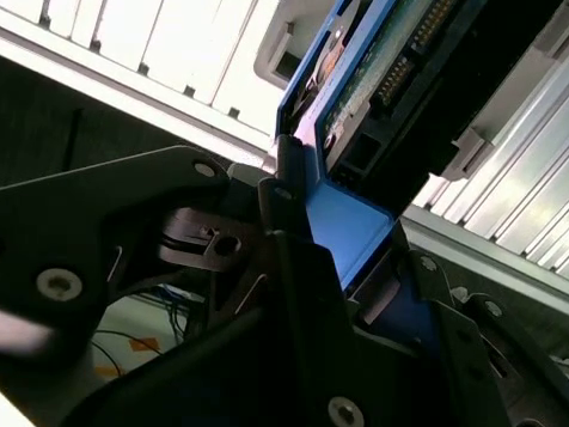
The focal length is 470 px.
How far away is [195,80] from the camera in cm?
39.1

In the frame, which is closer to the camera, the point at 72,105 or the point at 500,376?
the point at 500,376

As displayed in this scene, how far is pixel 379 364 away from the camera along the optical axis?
0.09m

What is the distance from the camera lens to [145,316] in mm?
1426

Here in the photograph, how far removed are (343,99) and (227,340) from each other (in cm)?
10.0

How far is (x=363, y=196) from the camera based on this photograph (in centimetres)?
13.0

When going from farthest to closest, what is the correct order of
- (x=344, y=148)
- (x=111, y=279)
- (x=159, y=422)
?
(x=344, y=148)
(x=111, y=279)
(x=159, y=422)

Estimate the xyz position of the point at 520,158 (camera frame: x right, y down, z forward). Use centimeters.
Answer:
(21.1, -4.9, 41.7)

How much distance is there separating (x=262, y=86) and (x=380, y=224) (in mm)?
286

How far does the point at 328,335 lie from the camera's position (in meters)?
0.08

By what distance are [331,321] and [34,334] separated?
1.79 inches

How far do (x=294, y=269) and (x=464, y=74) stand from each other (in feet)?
0.21

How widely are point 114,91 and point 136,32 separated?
5.2 cm

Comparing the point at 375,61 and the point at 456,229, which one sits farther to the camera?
the point at 456,229

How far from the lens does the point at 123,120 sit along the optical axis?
4.196 ft

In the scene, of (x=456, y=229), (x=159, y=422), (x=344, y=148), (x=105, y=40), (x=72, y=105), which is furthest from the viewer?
(x=72, y=105)

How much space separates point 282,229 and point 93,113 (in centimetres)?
130.3

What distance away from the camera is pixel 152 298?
54.74 inches

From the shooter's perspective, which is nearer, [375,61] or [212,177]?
[212,177]

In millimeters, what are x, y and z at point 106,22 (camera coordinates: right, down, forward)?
(-138, -148, 371)

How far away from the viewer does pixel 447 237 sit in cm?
46.1

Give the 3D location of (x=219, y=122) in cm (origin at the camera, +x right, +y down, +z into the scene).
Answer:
(-5.6, -7.8, 40.9)

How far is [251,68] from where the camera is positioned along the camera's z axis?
38.5 centimetres
